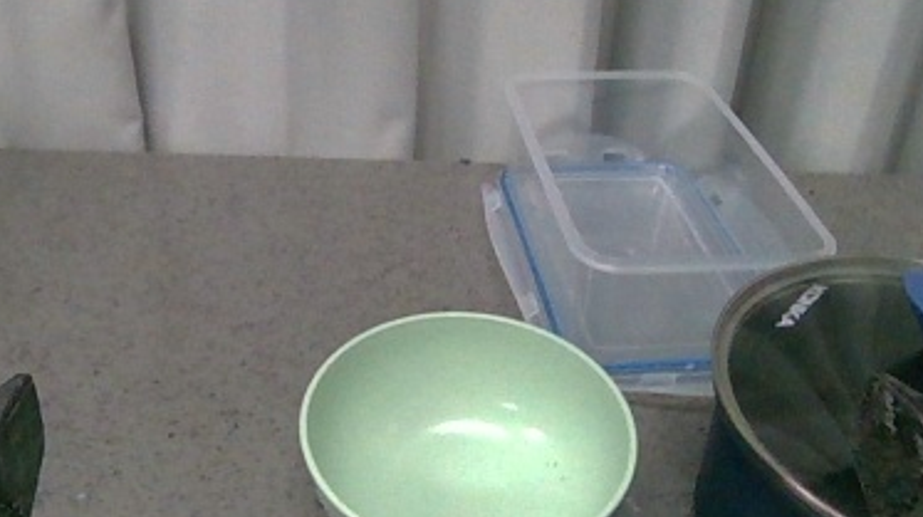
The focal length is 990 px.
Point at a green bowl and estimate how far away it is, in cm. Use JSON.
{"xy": [471, 444], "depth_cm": 44.5}
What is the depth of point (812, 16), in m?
0.645
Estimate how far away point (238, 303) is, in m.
0.550
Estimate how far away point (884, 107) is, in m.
0.657
